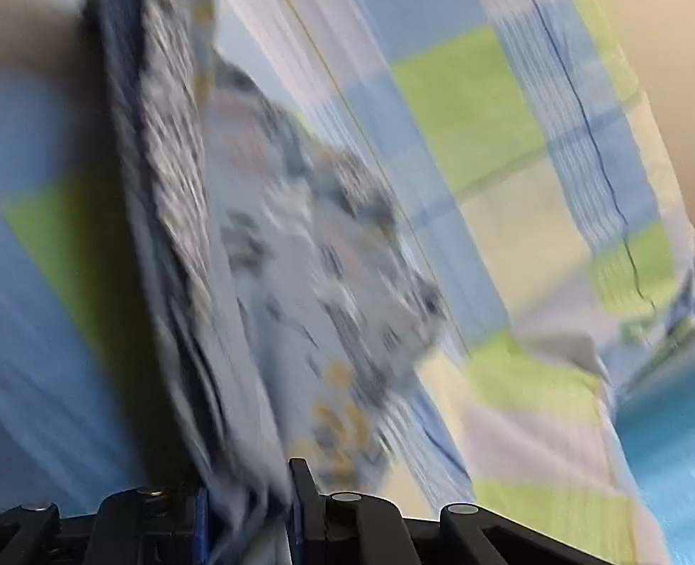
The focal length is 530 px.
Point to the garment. column 262, row 270
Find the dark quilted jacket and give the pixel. not in frame
